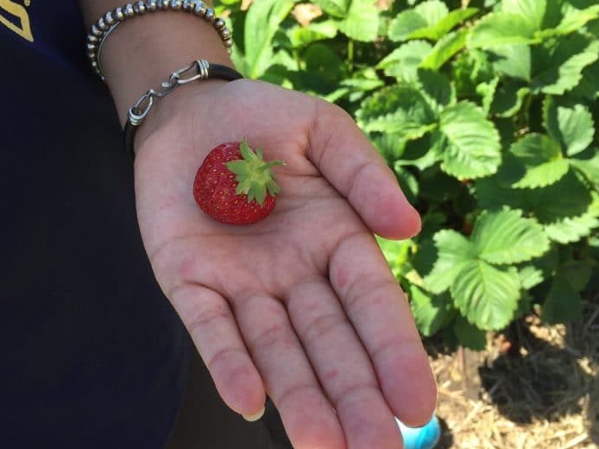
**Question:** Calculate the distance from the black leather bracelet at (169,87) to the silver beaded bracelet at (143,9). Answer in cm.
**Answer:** about 4cm

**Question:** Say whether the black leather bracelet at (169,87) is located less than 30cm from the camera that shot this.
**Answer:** nope

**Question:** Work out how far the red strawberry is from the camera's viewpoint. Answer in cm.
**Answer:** about 47cm

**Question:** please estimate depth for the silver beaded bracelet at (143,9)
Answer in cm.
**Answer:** about 52cm

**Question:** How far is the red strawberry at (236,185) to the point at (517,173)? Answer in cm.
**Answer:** about 31cm

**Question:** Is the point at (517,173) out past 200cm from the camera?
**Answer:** nope

